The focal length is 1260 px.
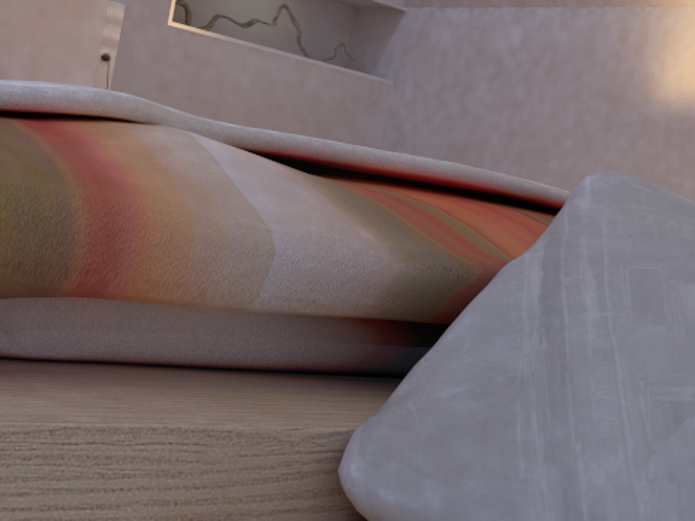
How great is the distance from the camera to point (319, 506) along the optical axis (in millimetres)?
656

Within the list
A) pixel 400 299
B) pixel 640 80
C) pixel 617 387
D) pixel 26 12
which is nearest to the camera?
pixel 617 387

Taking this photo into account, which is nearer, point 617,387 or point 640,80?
point 617,387

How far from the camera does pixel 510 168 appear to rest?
427 centimetres

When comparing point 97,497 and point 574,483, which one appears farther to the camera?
point 574,483

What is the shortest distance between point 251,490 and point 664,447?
0.66ft

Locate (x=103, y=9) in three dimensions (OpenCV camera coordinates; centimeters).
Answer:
(-74, -76, 378)

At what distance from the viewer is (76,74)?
12.3 ft

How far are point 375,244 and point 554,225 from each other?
17cm

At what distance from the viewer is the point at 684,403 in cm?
64

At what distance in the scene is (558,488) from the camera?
62 cm

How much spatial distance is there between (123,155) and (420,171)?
0.35 m

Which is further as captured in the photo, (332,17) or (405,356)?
(332,17)

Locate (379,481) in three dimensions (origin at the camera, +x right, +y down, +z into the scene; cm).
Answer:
(2, 11, 63)

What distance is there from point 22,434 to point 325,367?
316 millimetres

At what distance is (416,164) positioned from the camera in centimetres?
100

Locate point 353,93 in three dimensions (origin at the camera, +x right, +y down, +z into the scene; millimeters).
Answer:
(24, -616, 4615)

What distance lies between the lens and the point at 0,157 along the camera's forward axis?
64 cm

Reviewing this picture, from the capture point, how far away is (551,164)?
4.13 meters

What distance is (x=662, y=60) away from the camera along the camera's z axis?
3.85 m

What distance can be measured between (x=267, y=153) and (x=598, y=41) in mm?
3314

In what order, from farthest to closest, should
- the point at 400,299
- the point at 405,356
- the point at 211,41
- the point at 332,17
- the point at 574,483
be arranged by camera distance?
the point at 332,17, the point at 211,41, the point at 405,356, the point at 400,299, the point at 574,483

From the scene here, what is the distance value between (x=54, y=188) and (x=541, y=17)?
3.76m
